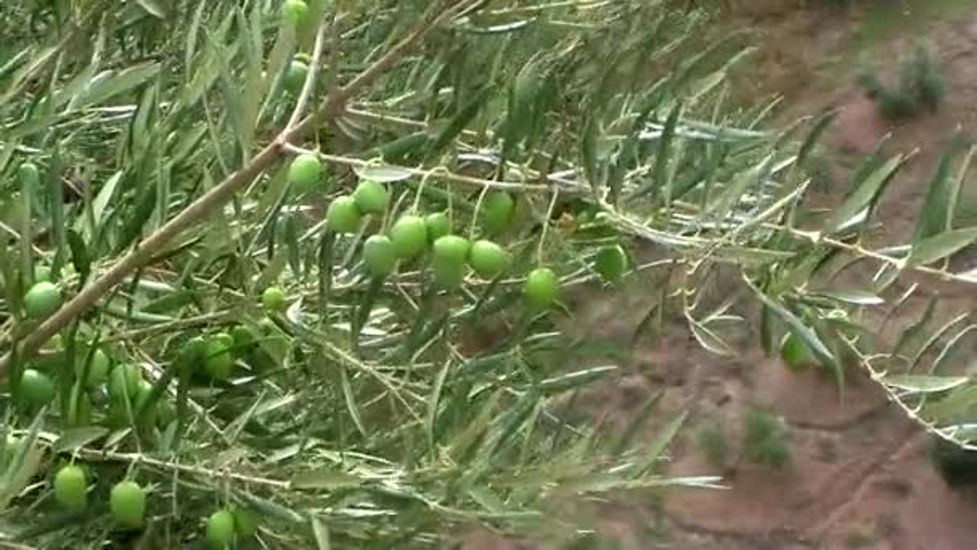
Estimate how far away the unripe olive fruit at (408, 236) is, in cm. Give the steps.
Edges: (408, 214), (408, 258)
Real size ~ 2.3 cm
Size in pixels = 258 - 214 = 44 px
Focal length ~ 3250 px
Distance = focal length * real size / size in pixels = 3250 * 2.3 / 44 = 169.9 cm
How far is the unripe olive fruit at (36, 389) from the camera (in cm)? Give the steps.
Edges: (36, 369), (36, 406)
Real size ~ 2.0 cm
Size in pixels = 406 - 369 = 37 px
Distance = focal length * real size / size in pixels = 3250 * 2.0 / 37 = 175.7 cm
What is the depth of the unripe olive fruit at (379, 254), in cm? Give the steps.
Edges: (379, 234), (379, 275)
Real size ~ 2.1 cm
Size in pixels = 275 - 234 = 41 px
Distance = focal length * real size / size in pixels = 3250 * 2.1 / 41 = 166.5 cm
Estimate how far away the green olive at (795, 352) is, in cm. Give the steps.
Edges: (783, 336), (808, 365)
Real size ~ 2.1 cm
Size in pixels = sqrt((808 - 783)**2 + (365 - 336)**2) = 38 px
Distance = focal length * real size / size in pixels = 3250 * 2.1 / 38 = 179.6 cm
